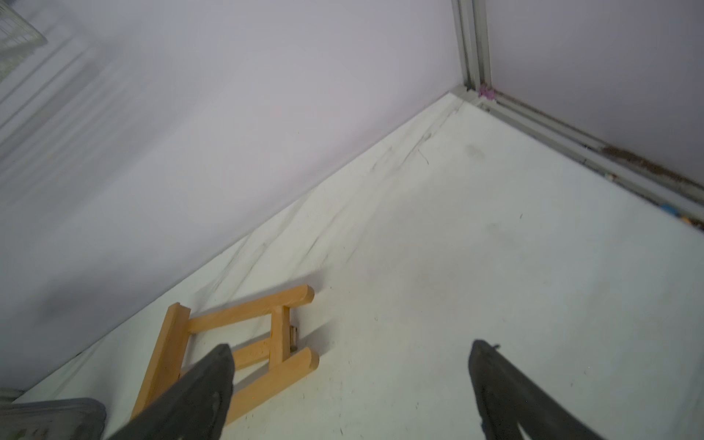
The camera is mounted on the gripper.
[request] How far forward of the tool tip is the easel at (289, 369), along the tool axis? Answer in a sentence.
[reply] Moving straight along its axis, the tool tip reaches the level of the easel at (289, 369) after 9.4 cm.
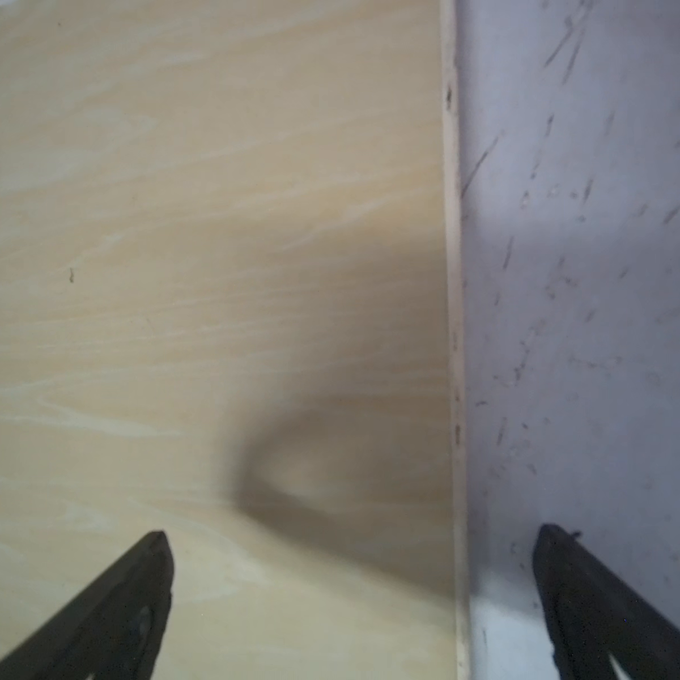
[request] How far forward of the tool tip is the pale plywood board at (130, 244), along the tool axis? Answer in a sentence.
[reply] Moving straight along its axis, the tool tip reaches the level of the pale plywood board at (130, 244) after 5.9 cm.
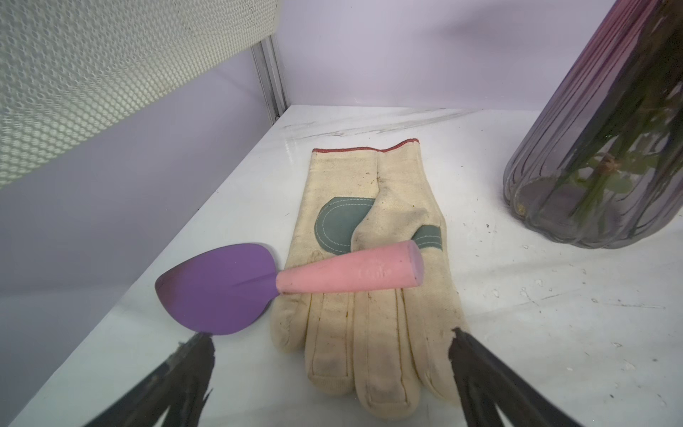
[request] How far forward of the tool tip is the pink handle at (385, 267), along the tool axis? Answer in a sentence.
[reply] Moving straight along its axis, the tool tip reaches the level of the pink handle at (385, 267) after 4.8 cm.
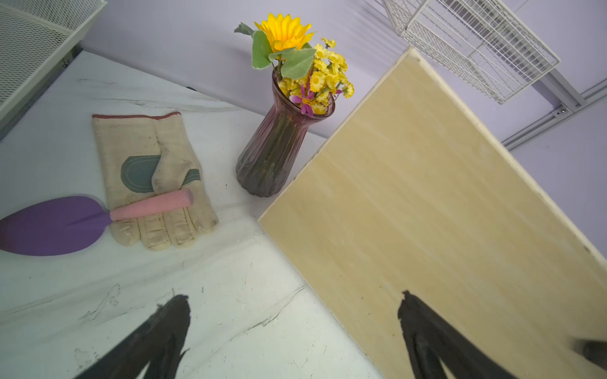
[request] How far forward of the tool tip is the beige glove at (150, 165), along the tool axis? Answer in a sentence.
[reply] Moving straight along its axis, the tool tip reaches the level of the beige glove at (150, 165) after 26.8 cm.
